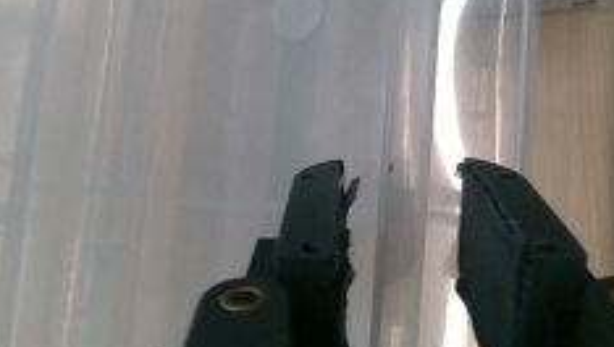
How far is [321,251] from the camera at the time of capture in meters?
0.080

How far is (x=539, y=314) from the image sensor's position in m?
0.074

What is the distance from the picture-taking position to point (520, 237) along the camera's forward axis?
0.076 meters

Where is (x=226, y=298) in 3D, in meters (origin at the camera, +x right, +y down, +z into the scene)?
(-0.010, 0.016, 0.074)

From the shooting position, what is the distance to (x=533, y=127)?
0.247 metres

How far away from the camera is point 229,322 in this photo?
69 mm

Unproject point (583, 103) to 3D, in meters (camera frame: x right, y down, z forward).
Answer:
(0.120, -0.030, 0.239)

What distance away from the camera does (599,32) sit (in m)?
0.239

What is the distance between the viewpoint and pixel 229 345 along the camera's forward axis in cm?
6.4

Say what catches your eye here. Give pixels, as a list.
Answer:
- clear upright wall (410, 19)

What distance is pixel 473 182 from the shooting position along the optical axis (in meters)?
0.100
